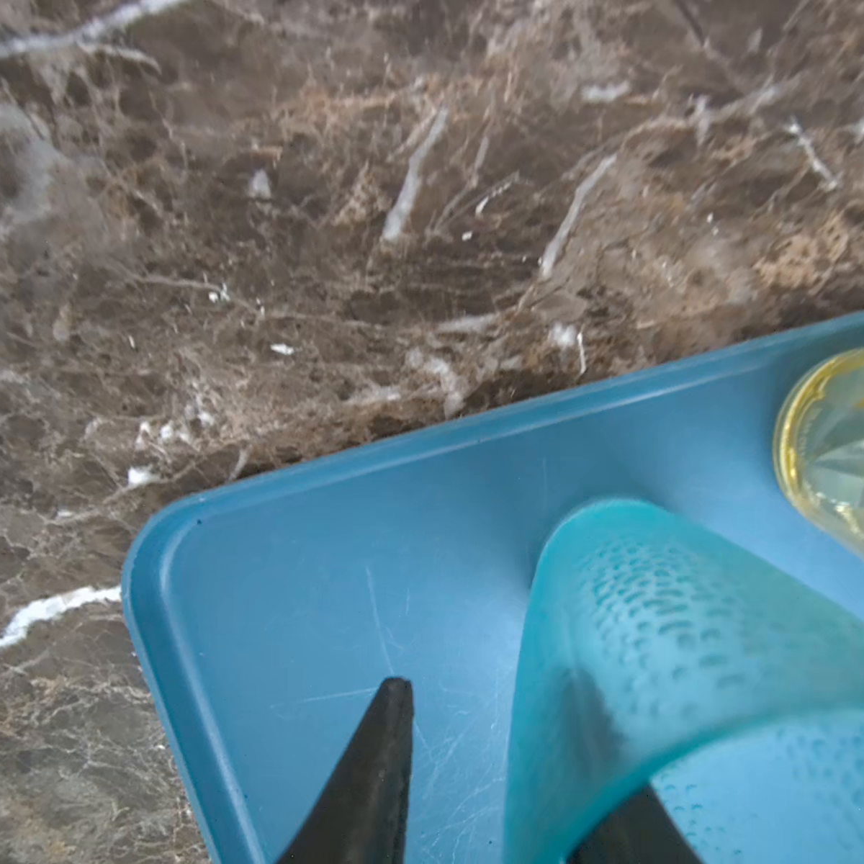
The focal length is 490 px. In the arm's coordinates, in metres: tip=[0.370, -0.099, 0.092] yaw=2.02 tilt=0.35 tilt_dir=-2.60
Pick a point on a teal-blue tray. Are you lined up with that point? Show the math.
Teal-blue tray: at (349, 568)
Where the gripper would land: (488, 559)
Error right in the image ≈ -0.050 m
Error up in the image ≈ -0.004 m
Image right, in the arm's axes = (cos(yaw), sin(yaw)) = (cos(2.02), sin(2.02)) = (-0.434, 0.901)
Image up, in the arm's axes = (-sin(yaw), cos(yaw)) = (-0.901, -0.434)
Move = error right · image right + error up · image up = -0.050 · (-0.434, 0.901) + (-0.004) · (-0.901, -0.434) = (0.025, -0.043) m
New position = tip + move = (0.370, -0.099) + (0.025, -0.043) = (0.395, -0.142) m
Distance to move = √(0.025² + (-0.043)²) = 0.050 m
Lined up (within 0.02 m)? 0.050 ≥ 0.02, so no
